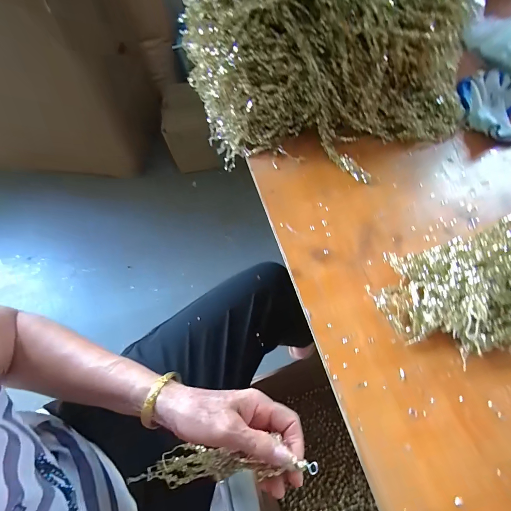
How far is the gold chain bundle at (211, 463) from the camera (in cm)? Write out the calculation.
Edges: (128, 478), (316, 461)
Actual size ≈ 18.9 cm
Apparent size = sqrt((316 - 128)^2 + (478 - 461)^2) = 189 px
Focal length ≈ 310 px
Distance = focal length * actual size / apparent size = 310 * 18.9 / 189 = 31.0 cm
